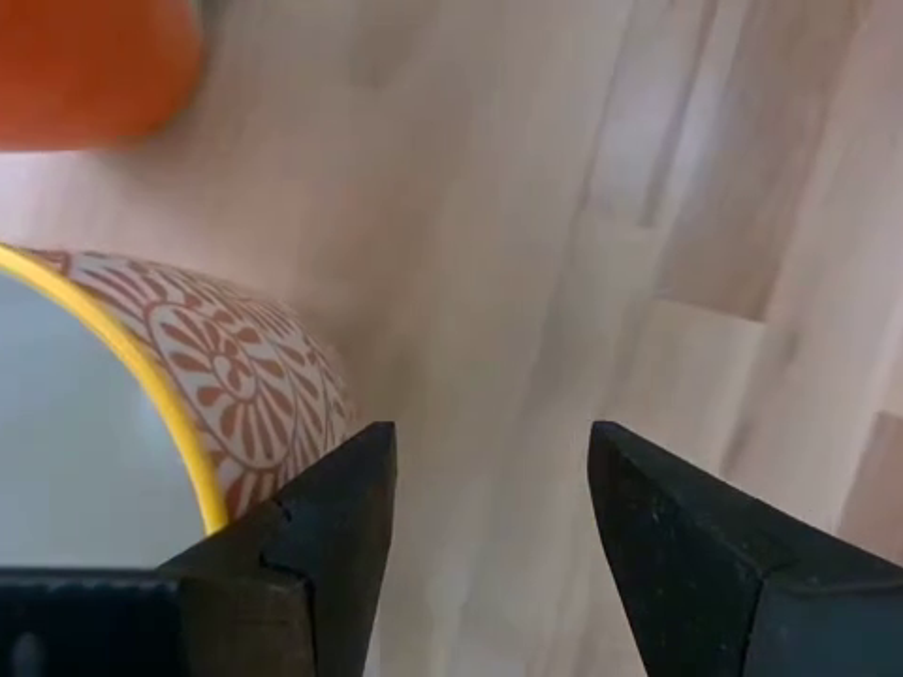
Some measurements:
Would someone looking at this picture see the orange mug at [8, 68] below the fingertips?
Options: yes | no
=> no
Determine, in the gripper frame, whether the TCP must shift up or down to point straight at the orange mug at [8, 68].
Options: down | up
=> up
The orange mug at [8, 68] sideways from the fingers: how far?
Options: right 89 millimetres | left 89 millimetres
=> left 89 millimetres
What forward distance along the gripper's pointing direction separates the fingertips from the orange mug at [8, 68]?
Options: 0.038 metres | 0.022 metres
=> 0.022 metres
